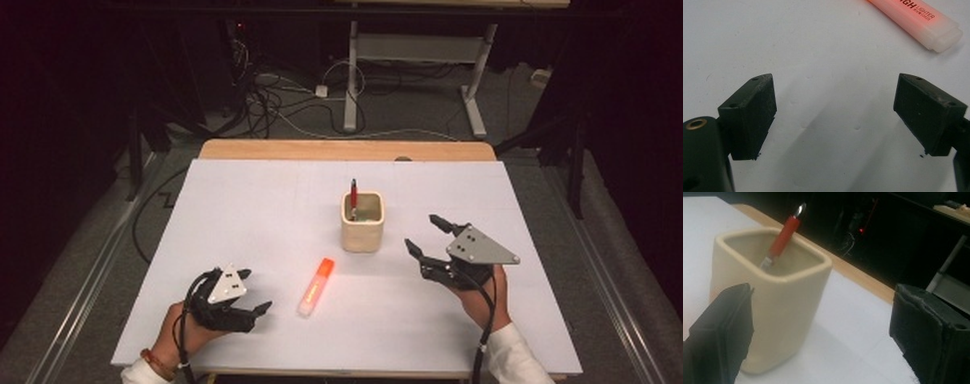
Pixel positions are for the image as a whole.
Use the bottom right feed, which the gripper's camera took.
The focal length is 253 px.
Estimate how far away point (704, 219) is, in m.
0.487
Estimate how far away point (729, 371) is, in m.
0.073
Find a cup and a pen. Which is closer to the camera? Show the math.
Cup: pixel (771, 299), depth ≈ 17.9 cm
Pen: pixel (783, 242), depth ≈ 23.3 cm
Comparison: 17.9 < 23.3
Closer: cup
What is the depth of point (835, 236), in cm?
183.1
